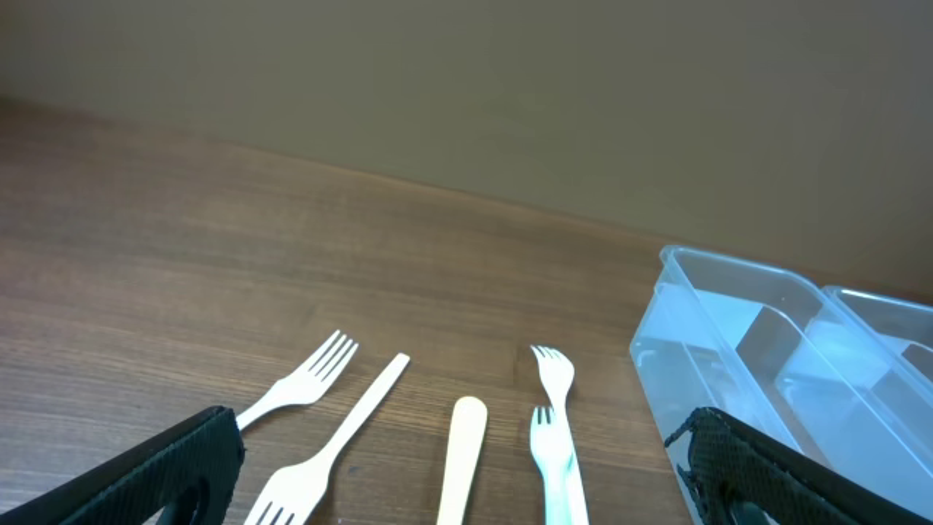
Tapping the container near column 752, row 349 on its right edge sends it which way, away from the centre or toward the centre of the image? Toward the centre
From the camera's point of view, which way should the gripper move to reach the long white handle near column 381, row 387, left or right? Left
